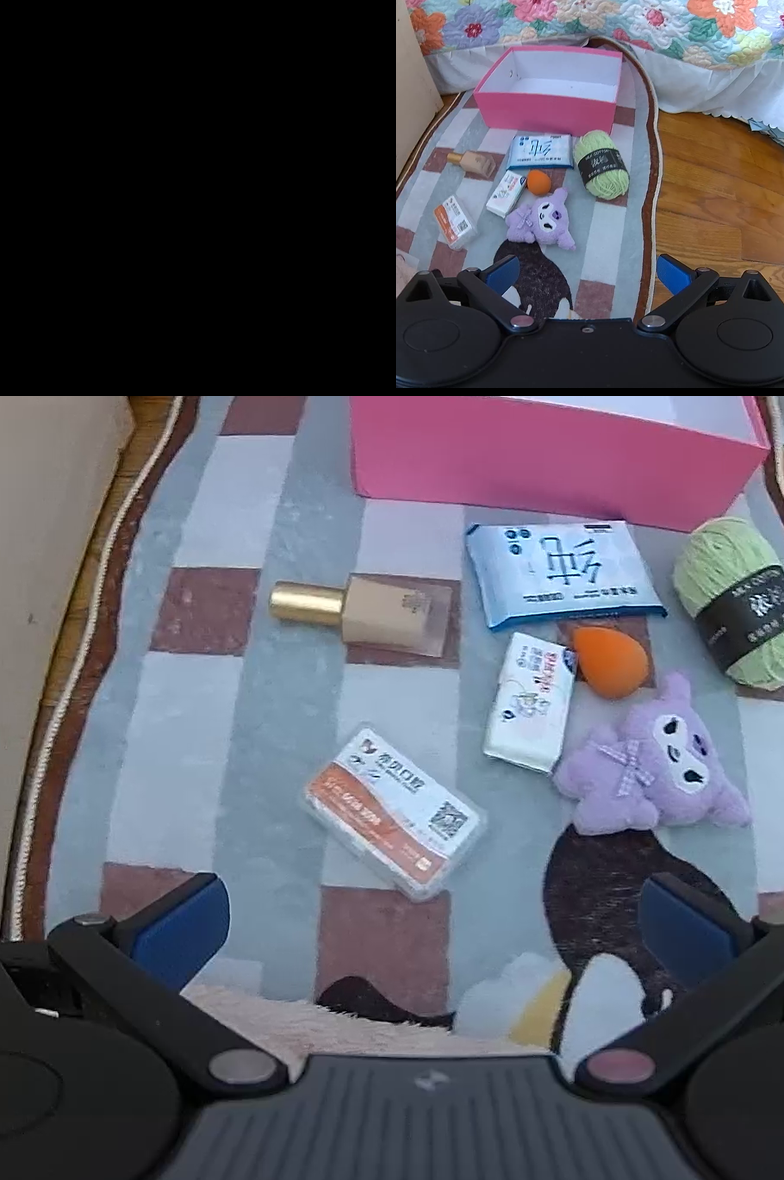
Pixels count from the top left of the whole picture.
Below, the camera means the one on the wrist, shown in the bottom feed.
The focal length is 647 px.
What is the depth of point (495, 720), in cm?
36.7
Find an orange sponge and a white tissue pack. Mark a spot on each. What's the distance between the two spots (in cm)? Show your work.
Orange sponge: at (610, 661), depth ≈ 37.7 cm
White tissue pack: at (531, 704), depth ≈ 37.1 cm
Offset in the image plane ≈ 5.6 cm
Depth offset = 37.7 − 37.1 = 0.6 cm
Total distance = √(offset in the image plane² + depth offset²) = √(5.6² + 0.6²) = 5.6 cm
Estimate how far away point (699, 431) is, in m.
0.355
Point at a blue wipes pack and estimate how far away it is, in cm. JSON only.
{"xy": [558, 570], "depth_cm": 41.2}
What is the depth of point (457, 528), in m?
0.438
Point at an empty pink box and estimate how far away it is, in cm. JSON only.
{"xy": [551, 456], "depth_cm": 39.2}
